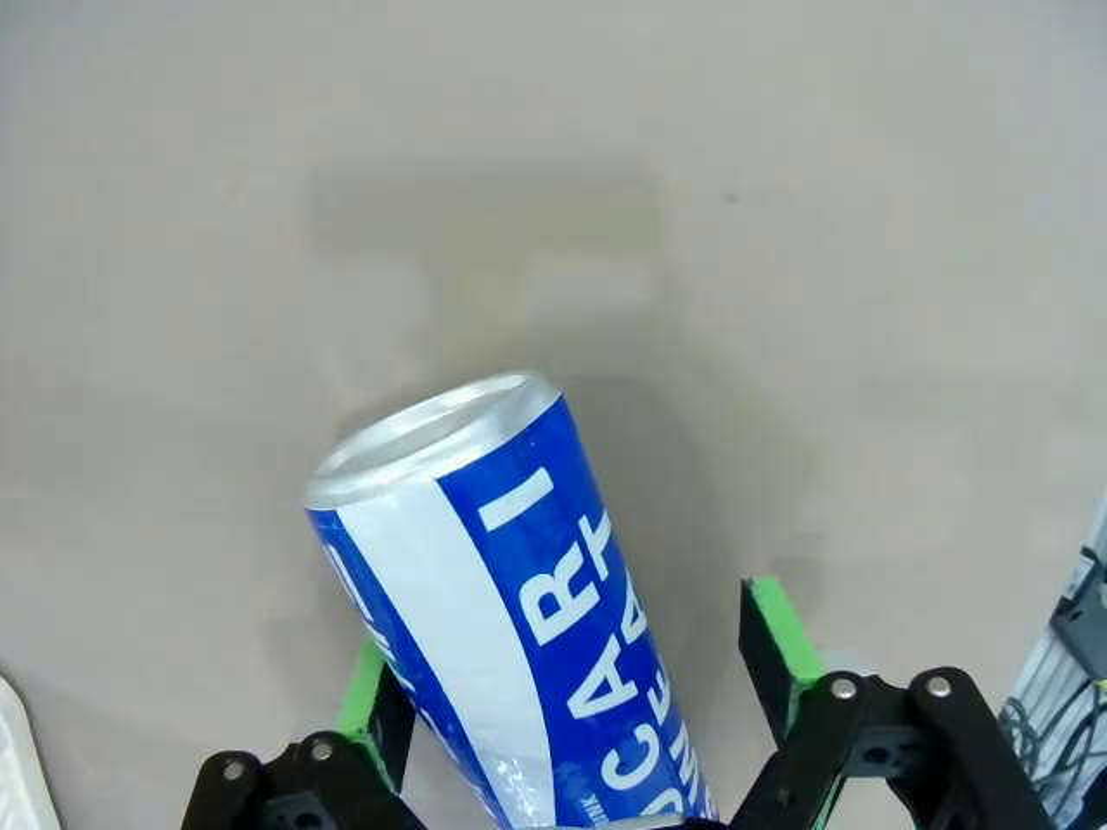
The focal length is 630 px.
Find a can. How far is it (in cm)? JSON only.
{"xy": [459, 517], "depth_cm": 9.3}
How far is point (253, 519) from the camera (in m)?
0.142
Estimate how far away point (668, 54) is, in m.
0.128
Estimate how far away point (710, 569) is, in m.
0.158
